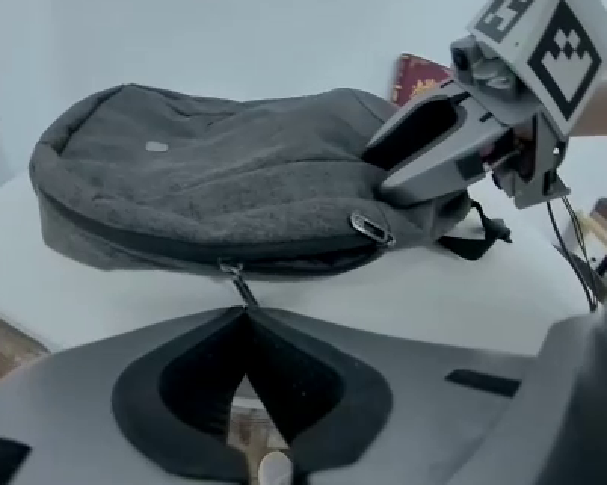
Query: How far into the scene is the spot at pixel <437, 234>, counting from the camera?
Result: Roughly 18.7 centimetres from the viewpoint.
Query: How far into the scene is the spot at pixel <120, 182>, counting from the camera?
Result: Roughly 12.4 centimetres from the viewpoint.
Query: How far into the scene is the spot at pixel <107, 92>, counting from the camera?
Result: Roughly 16.0 centimetres from the viewpoint.
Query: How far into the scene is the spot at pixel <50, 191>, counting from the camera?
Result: Roughly 6.8 centimetres from the viewpoint.
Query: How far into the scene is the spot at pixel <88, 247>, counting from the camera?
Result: Roughly 9.7 centimetres from the viewpoint.
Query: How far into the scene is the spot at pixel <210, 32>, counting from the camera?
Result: Roughly 37.0 centimetres from the viewpoint.
